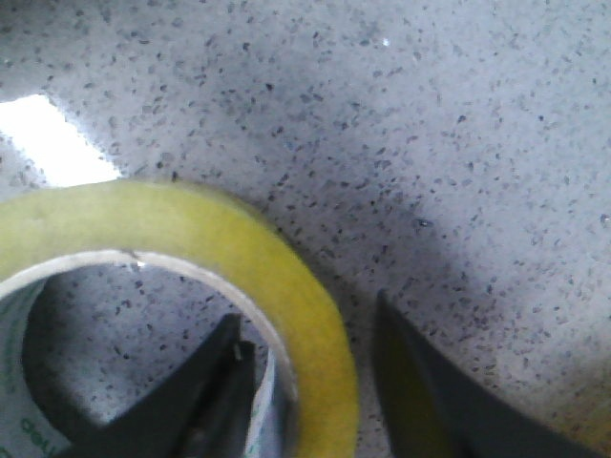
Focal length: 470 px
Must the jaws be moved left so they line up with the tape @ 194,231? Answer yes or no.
Yes
